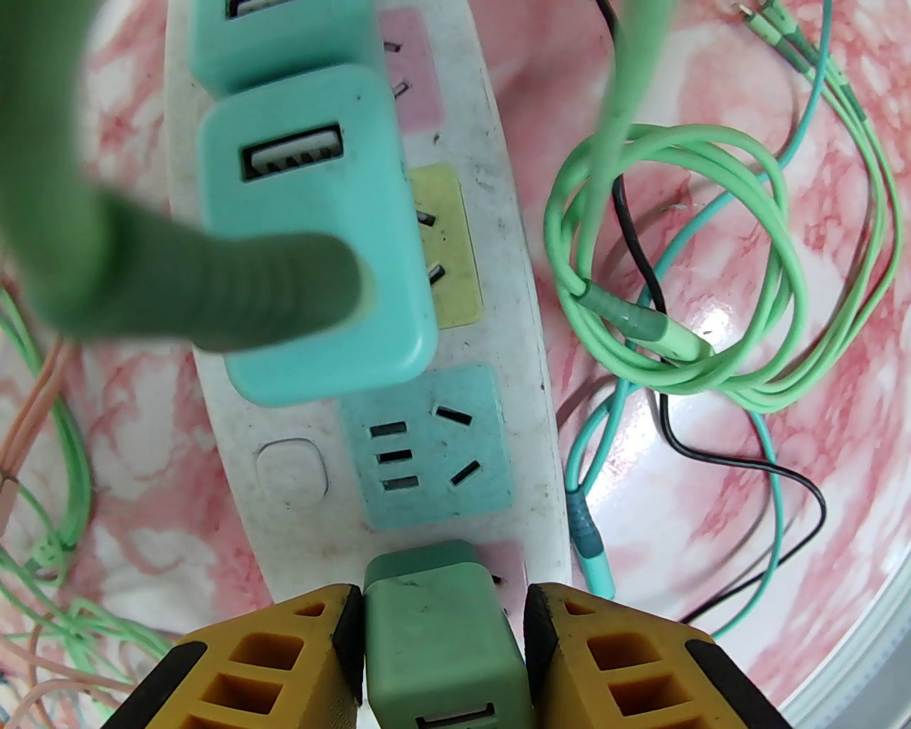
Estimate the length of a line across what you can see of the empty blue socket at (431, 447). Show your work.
True size: about 3.3 cm
Edge pixels: (354, 462), (505, 433)
Size in the image = sqrt((505 - 354)^2 + (462 - 433)^2) = 154 px
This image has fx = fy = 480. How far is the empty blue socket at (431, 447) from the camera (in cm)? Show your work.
Distance from the camera = focal length * true size / size in the image = 480 * 3.3 / 154 = 10.3 cm
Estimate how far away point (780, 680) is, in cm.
15.8
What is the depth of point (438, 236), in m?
0.094
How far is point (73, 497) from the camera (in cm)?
13.1
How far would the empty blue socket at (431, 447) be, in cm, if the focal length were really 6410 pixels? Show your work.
Distance from the camera = focal length * true size / size in the image = 6410 * 3.3 / 154 = 137.4 cm
